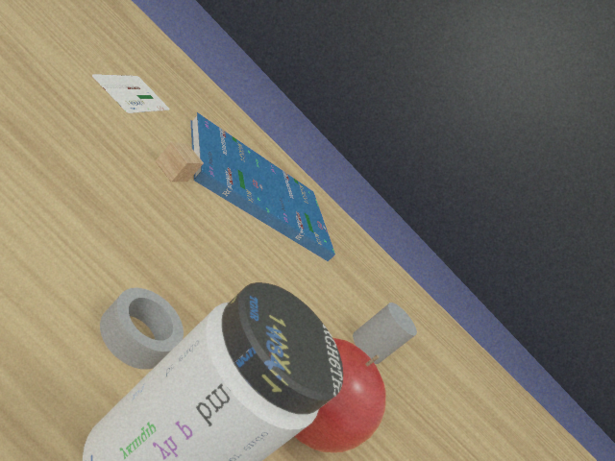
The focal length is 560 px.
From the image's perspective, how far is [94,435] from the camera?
0.859 feet

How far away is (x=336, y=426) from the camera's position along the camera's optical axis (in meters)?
0.36

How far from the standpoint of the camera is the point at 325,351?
9.66 inches

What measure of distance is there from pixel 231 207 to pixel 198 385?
1.179 feet

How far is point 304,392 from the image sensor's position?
0.21 meters

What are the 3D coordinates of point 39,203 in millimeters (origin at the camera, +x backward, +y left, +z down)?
(-369, 179, -18)

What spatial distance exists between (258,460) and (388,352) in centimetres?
32.9

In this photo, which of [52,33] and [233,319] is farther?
[52,33]

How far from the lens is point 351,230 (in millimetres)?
789

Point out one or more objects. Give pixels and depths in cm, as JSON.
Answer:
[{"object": "book", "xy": [258, 187], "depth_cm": 62.2}, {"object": "cylinder", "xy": [384, 332], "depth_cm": 54.1}, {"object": "card", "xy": [131, 93], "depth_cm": 58.5}]

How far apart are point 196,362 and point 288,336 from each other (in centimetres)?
3.9

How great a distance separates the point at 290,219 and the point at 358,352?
0.26 metres

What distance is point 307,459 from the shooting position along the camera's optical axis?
385mm

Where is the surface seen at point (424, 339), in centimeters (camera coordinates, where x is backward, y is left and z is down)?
(-70.0, -14.4, 13.5)

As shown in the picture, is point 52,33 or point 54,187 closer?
point 54,187

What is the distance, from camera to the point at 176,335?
1.135 feet

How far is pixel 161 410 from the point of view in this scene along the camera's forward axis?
9.11 inches

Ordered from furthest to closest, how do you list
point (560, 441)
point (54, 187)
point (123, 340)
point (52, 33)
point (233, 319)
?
point (560, 441), point (52, 33), point (54, 187), point (123, 340), point (233, 319)
